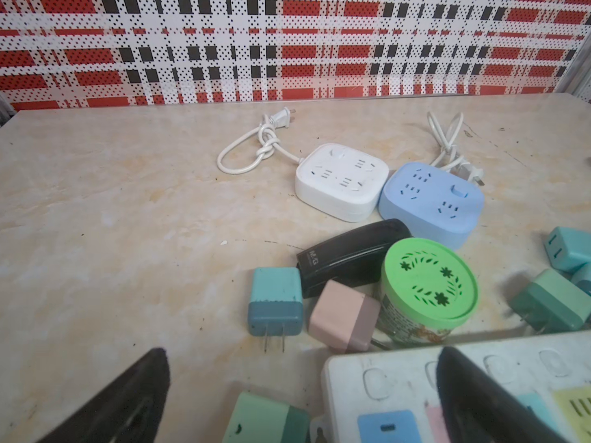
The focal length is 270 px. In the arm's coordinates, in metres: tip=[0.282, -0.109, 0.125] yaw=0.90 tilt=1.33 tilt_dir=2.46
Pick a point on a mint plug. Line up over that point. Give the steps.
Mint plug: at (265, 427)
Going straight down, the gripper lands at: (292, 437)
Error right in the picture ≈ -0.016 m
Error up in the picture ≈ 0.004 m
Picture right, in the arm's axes = (cos(yaw), sin(yaw)) = (cos(0.90), sin(0.90)) = (0.622, 0.783)
Picture up, in the arm's axes = (-sin(yaw), cos(yaw)) = (-0.783, 0.622)
Move = error right × picture right + error up × picture up = -0.016 × (0.622, 0.783) + 0.004 × (-0.783, 0.622) = (-0.013, -0.010) m
New position = tip + move = (0.282, -0.109) + (-0.013, -0.010) = (0.269, -0.119) m
Length of the move = √((-0.013)² + (-0.010)²) = 0.016 m
Lined up before moving (within 0.02 m)? 0.016 < 0.02, so yes
